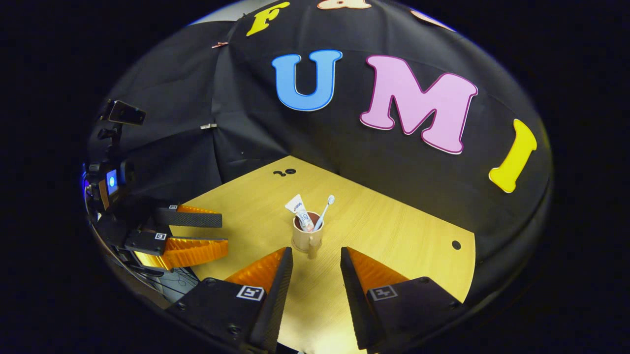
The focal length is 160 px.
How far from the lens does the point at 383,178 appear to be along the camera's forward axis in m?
0.592

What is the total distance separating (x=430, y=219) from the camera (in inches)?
19.29

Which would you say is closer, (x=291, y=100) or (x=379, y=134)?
(x=379, y=134)

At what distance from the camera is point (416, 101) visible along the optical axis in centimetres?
34.1

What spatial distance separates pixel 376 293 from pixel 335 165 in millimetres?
679

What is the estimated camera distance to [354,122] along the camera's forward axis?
1.695 ft

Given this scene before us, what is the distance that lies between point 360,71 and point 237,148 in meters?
0.856

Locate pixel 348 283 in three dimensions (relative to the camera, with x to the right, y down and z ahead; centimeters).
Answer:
(2.5, 8.9, 9.6)

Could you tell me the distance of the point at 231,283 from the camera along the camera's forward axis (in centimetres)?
6.6

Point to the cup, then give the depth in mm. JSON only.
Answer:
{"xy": [306, 238], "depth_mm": 365}

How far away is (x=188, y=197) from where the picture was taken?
865 mm

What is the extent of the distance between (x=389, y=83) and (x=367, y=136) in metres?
0.232

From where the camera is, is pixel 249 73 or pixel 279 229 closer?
pixel 279 229

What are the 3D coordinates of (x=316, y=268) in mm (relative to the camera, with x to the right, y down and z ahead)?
(2, 256, 352)

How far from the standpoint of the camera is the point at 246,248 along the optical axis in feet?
1.297

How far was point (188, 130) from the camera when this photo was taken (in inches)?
24.92

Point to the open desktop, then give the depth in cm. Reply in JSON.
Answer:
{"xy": [393, 231], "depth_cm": 45.7}

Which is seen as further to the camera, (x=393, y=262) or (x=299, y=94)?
(x=299, y=94)

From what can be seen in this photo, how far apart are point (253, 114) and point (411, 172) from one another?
836 millimetres
